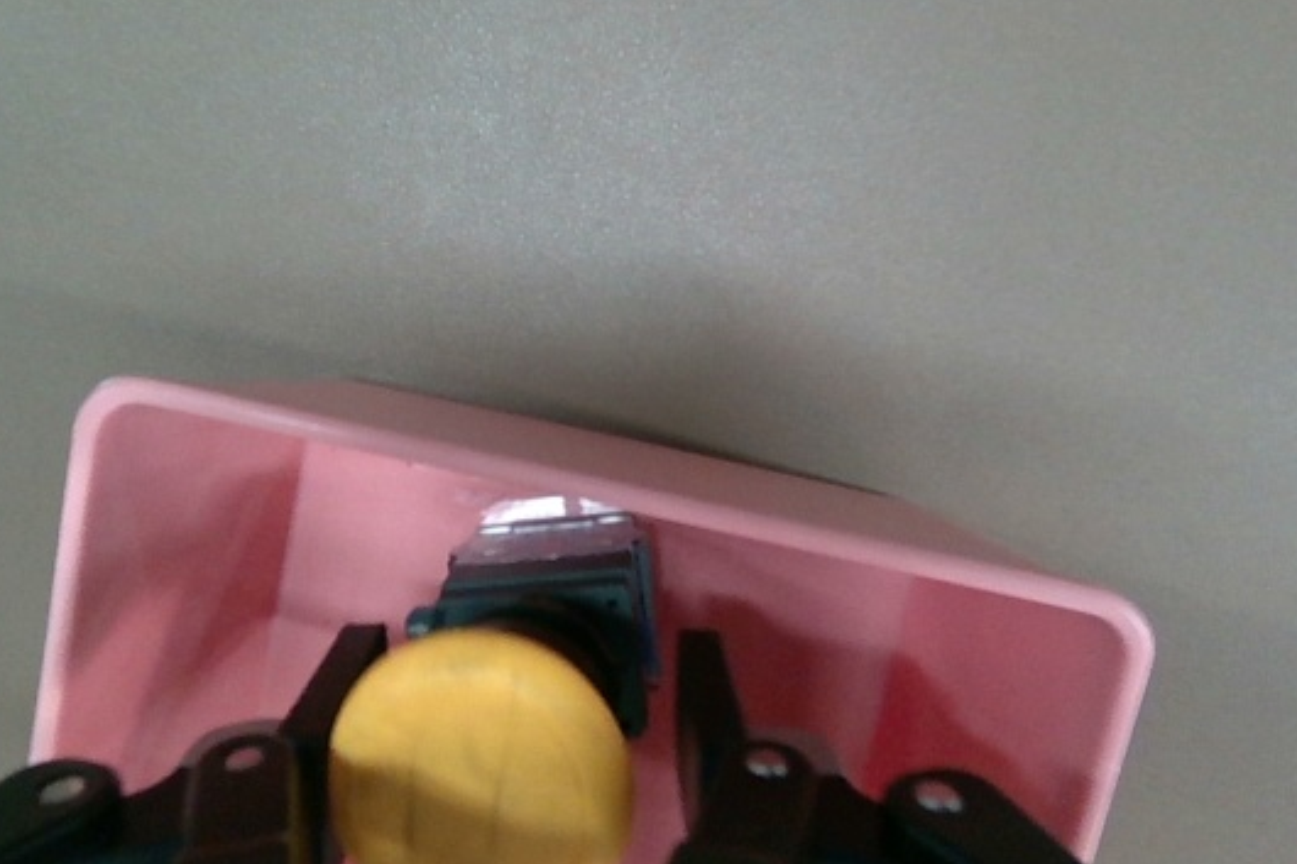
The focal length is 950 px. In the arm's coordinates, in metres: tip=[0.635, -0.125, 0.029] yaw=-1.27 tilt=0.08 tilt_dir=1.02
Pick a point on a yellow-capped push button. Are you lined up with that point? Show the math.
Yellow-capped push button: at (480, 769)
Spot straight below the gripper: (536, 683)
Offset right in the picture ~ -0.001 m
Offset up in the picture ~ 0.011 m (measured in the arm's xy plane; from this camera angle, the point appears below the landing spot)
Picture right, in the arm's axes = (cos(yaw), sin(yaw)) = (cos(-1.27), sin(-1.27)) = (0.296, -0.955)
Picture up, in the arm's axes = (-sin(yaw), cos(yaw)) = (0.955, 0.296)
Move = offset right * picture right + offset up * picture up = -0.001 * (0.296, -0.955) + 0.011 * (0.955, 0.296) = (0.010, 0.004) m
Target = tip + move = (0.635, -0.125) + (0.010, 0.004) = (0.645, -0.121) m
Length of the move = sqrt(0.010**2 + 0.004**2) = 0.011 m
Lined up (within 0.02 m)? 0.011 < 0.02, so yes
